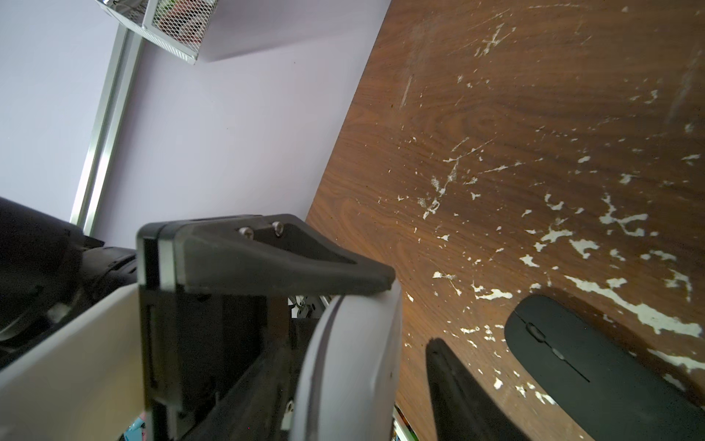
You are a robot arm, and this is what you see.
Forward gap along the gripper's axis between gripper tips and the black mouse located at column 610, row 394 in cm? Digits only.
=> 3.2
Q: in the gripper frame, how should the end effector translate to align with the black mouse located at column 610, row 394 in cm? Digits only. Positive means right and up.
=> 16.3, -7.9
